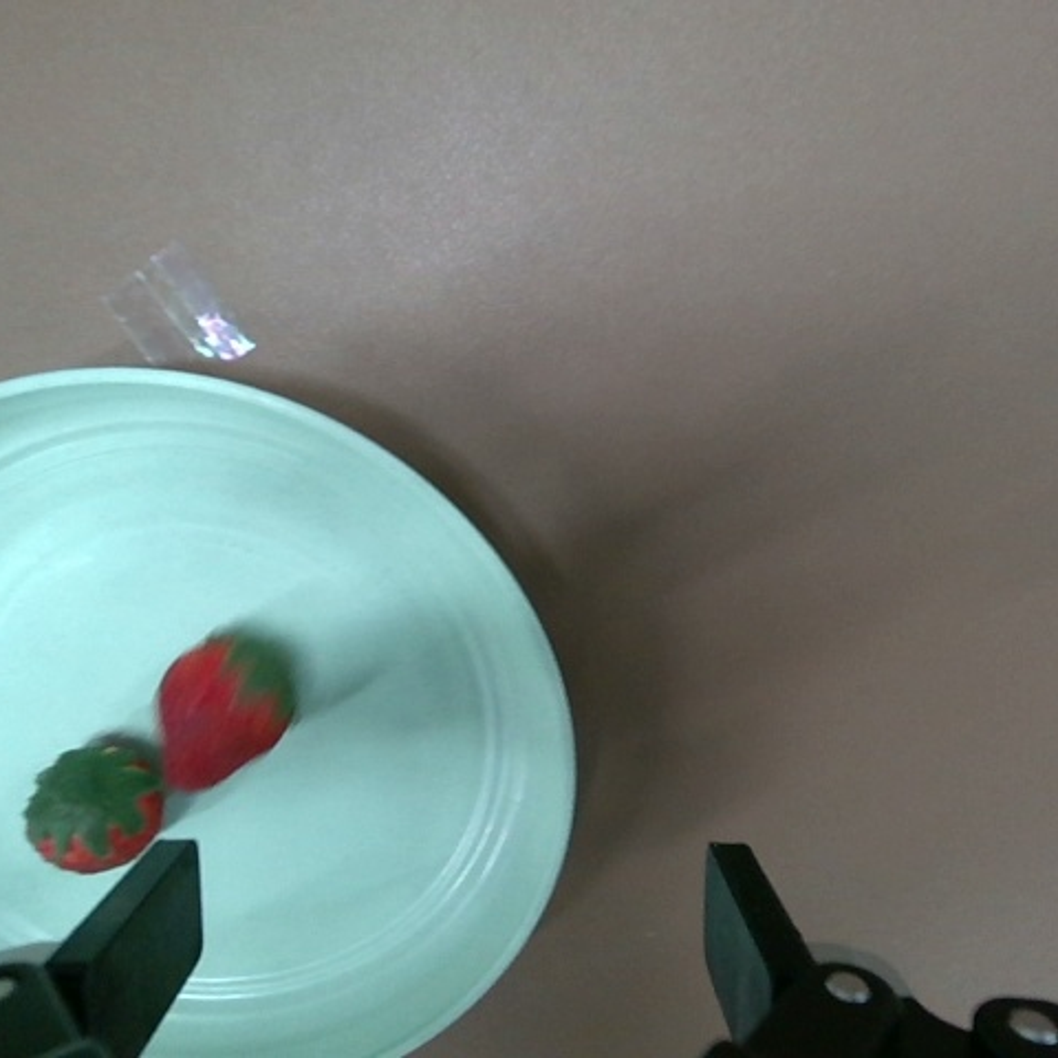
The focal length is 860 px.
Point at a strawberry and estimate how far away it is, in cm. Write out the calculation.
Position in the image: (225, 693)
Opposite edges: (158, 716), (294, 701)
Size in pixels = √((294 − 158)² + (716 − 701)²) = 137 px
Actual size ≈ 3.3 cm
Depth = focal length × actual size ÷ size in pixels = 860 × 3.3 ÷ 137 = 20.7 cm
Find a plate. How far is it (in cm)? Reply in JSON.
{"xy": [14, 556], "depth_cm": 21.0}
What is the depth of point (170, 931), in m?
0.136
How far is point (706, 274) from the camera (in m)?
0.204
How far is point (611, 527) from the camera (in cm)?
21.9
